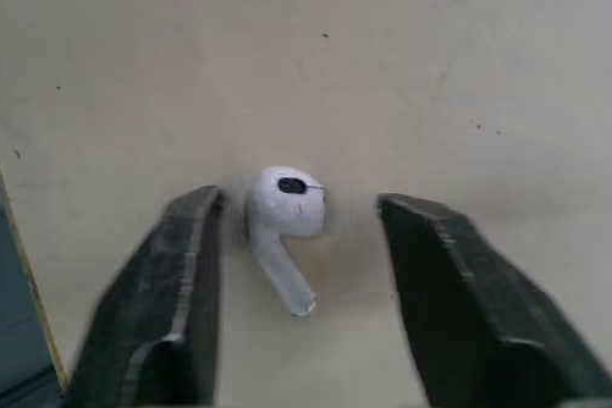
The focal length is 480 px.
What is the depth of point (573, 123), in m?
0.105
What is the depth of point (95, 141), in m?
0.101
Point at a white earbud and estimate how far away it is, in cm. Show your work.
Pixel: (286, 200)
Edge pixels: (285, 167), (285, 302)
Span in pixels = 302 − 167 = 135 px
Real span ≈ 2.8 cm
Depth = focal length × real span / span in pixels = 480 × 2.8 / 135 = 10.0 cm
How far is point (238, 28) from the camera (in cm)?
10.4
